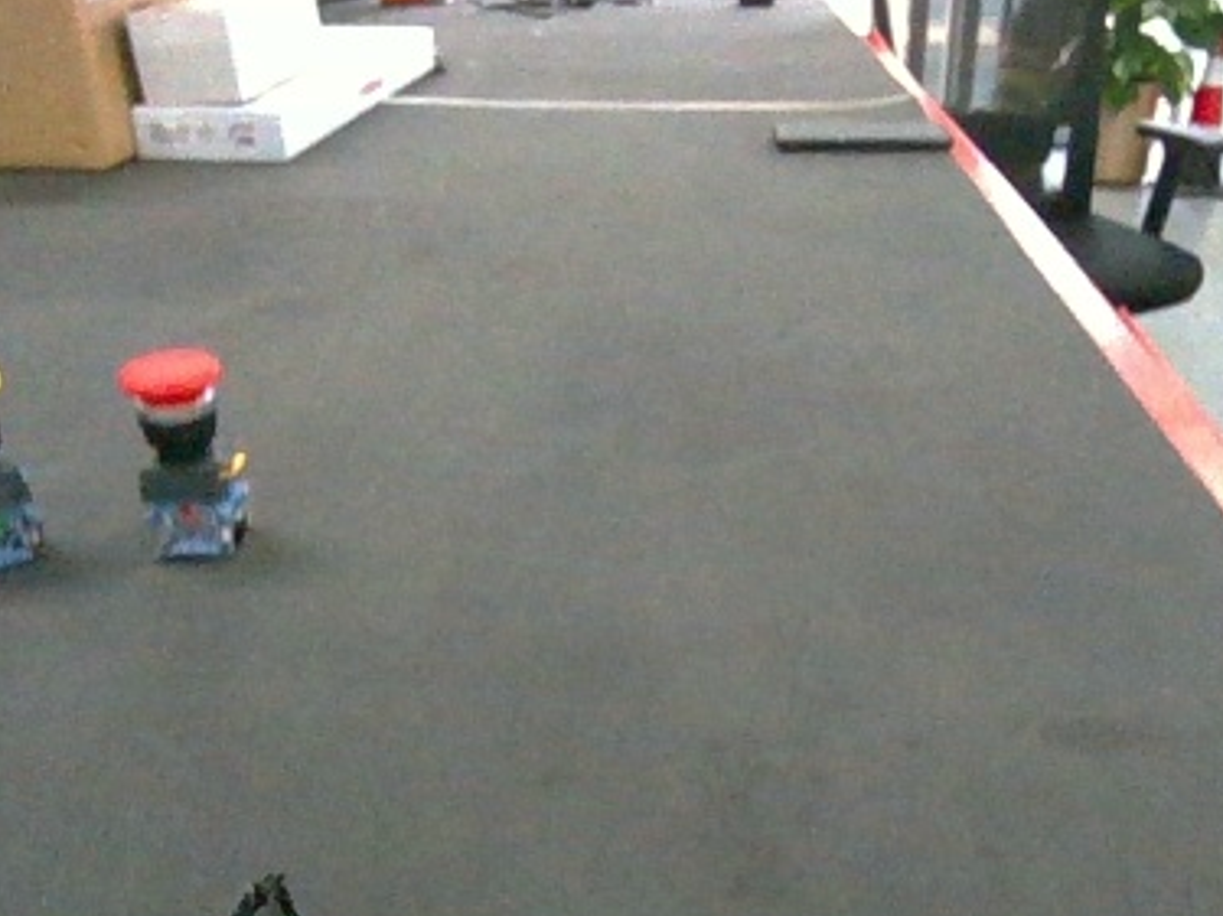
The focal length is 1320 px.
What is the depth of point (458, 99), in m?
1.474
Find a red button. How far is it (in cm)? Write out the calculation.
Location: (167, 379)
Opposite edges: (119, 378), (216, 378)
Span in the image = 216 - 119 = 97 px
Physical span ≈ 3.6 cm
Distance = focal length · physical span / span in the image = 1320 · 3.6 / 97 = 49.0 cm
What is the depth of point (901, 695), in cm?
46.0
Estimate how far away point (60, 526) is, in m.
0.556
